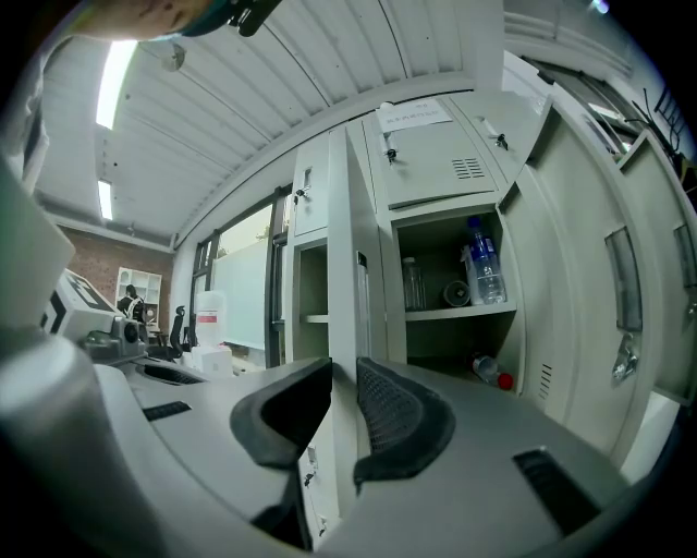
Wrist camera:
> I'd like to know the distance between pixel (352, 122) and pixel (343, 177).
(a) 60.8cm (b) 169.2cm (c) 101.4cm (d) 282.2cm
(a)
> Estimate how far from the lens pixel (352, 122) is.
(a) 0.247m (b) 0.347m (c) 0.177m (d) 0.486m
(d)
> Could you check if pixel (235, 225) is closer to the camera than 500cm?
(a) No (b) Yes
(b)
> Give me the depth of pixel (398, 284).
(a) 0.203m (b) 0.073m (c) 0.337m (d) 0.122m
(c)
